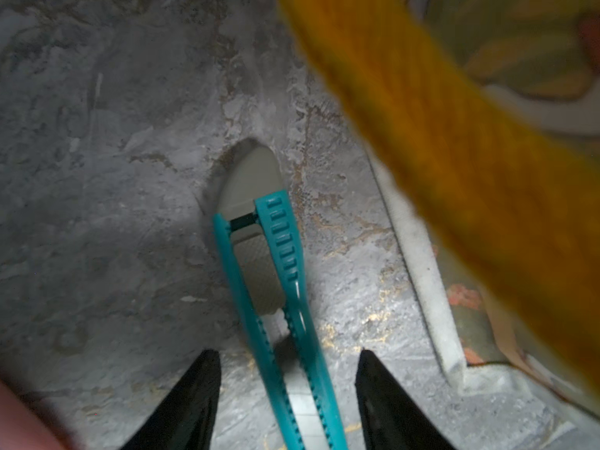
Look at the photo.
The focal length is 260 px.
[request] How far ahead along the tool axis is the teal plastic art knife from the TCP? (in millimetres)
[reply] 26 millimeters
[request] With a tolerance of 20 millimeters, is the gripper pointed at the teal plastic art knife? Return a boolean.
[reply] false
